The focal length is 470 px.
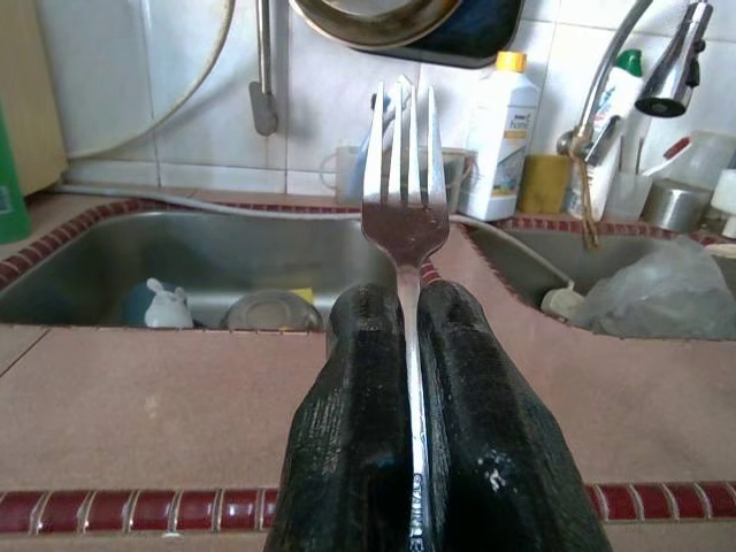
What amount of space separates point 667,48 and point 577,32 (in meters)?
0.192

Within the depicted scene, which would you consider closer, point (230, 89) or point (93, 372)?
point (93, 372)

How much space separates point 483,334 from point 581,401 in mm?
265

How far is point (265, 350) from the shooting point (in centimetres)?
32.6

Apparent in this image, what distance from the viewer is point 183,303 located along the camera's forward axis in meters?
0.560

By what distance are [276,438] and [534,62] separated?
2.102ft

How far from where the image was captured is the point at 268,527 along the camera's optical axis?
0.212m

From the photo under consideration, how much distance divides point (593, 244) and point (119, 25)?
72.4 cm

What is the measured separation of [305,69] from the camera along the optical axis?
25.05 inches

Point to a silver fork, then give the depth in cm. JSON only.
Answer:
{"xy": [401, 208], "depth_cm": 12.9}

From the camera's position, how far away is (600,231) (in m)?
0.703

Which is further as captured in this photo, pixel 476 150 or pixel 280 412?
pixel 476 150

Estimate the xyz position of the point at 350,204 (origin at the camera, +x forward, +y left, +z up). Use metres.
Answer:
(0.661, 0.030, 0.096)

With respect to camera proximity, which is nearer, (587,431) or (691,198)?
(587,431)

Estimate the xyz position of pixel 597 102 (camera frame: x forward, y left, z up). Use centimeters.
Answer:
(66.7, -32.7, 24.4)

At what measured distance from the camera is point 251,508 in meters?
0.214

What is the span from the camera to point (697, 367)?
1.155ft

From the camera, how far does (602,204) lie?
0.697 metres
